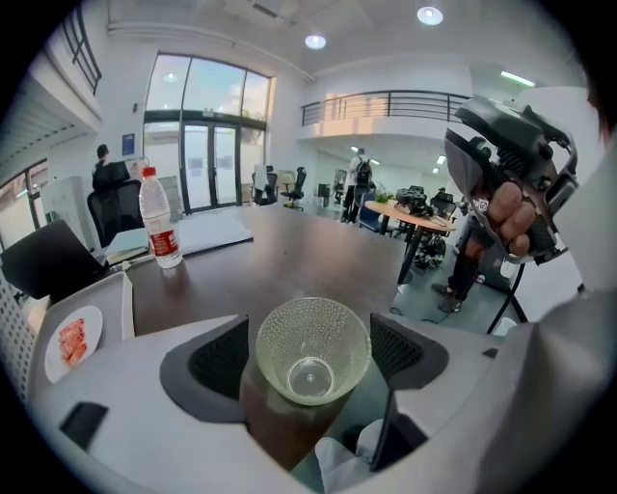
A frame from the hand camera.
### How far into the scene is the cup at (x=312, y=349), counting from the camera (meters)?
0.110 meters

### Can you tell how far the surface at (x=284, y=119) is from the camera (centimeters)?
369.8 centimeters

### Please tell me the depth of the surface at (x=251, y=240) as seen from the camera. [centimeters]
42.3 centimeters

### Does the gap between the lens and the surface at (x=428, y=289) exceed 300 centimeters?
no

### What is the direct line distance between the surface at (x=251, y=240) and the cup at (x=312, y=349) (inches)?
14.8 inches

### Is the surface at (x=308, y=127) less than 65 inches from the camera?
no

